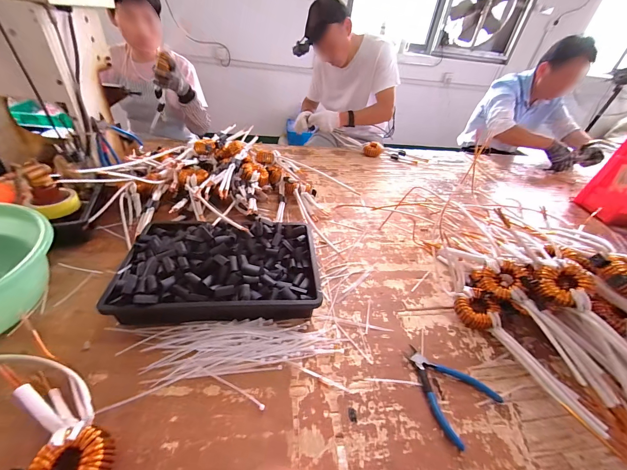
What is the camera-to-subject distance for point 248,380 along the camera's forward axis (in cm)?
42.2

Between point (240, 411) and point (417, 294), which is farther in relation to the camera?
point (417, 294)

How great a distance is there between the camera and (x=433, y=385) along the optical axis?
0.45 meters

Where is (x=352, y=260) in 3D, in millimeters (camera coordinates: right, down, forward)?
(95, 62, 660)

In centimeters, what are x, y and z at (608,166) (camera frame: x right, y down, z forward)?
(97.1, -22.6, 89.8)

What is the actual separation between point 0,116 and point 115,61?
55.2 cm

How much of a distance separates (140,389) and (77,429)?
0.09 metres

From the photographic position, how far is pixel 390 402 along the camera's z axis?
42.0cm

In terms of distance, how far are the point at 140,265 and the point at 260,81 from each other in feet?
7.92

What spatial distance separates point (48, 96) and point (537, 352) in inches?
47.01

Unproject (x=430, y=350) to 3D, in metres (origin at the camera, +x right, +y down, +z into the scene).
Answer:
(0.213, 0.211, 0.496)

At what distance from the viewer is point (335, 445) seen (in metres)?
0.37

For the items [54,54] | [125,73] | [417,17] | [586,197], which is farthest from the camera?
[417,17]

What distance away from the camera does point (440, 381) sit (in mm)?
454

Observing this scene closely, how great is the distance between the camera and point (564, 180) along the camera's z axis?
1.18 meters

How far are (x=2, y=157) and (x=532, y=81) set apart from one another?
6.367 ft

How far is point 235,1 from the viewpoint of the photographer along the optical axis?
6.726ft

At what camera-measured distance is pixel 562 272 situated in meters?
0.47

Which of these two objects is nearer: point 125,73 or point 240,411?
point 240,411

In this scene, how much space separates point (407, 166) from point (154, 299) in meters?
1.03

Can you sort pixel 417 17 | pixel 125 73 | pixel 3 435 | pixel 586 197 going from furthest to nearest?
pixel 417 17 > pixel 125 73 > pixel 586 197 > pixel 3 435

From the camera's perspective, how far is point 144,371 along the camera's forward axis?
417 mm

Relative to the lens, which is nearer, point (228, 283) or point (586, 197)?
point (228, 283)
